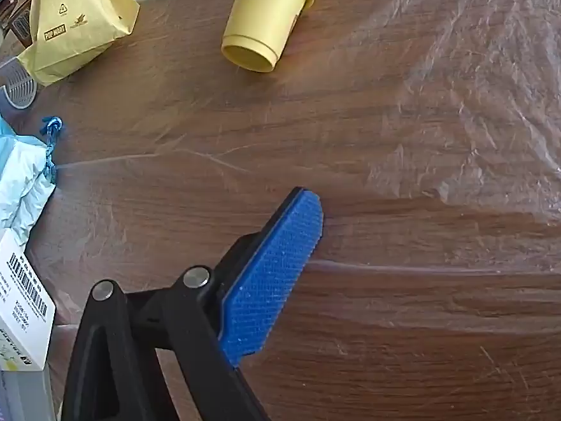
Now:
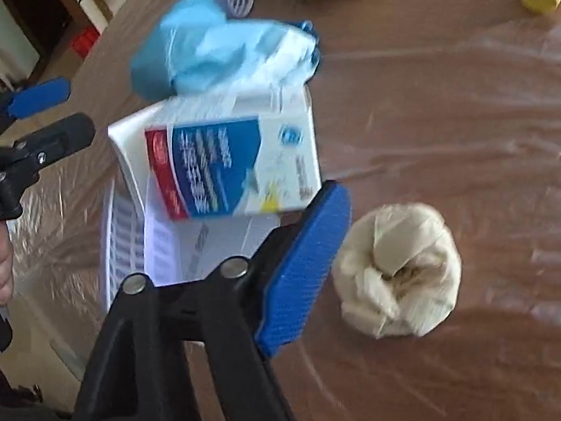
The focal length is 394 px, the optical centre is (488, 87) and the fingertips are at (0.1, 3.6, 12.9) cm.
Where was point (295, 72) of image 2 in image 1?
[31, 194]
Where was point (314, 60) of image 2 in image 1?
[49, 175]
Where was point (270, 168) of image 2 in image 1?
out of view
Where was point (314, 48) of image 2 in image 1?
[47, 159]
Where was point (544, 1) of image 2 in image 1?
[249, 58]
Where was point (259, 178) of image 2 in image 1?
out of view
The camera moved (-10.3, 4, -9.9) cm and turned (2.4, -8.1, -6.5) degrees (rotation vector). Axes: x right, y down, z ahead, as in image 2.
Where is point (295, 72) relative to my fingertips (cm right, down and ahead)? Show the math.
In image 1: (31, 194)
Lens distortion: too large to triangulate
Estimated depth ≈ 20.0 cm
Right of the camera ≈ -10.7 cm
Down from the camera ≈ -0.8 cm
Offset = (right, down, depth) - fingertips = (-10.7, -0.8, 20.0) - (0.1, 3.6, 12.9) = (-10.8, -4.4, 7.1) cm
If I closed now, would that point be between the fingertips? no
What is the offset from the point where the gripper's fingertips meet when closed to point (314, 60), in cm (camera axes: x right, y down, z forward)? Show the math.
In image 1: (49, 175)
Lens distortion: too large to triangulate
Estimated depth ≈ 22.2 cm
Right of the camera ≈ -10.6 cm
Down from the camera ≈ -1.6 cm
Offset = (right, down, depth) - fingertips = (-10.6, -1.6, 22.2) - (0.1, 3.6, 12.9) = (-10.7, -5.2, 9.3) cm
If I closed now, would that point be between the fingertips? no
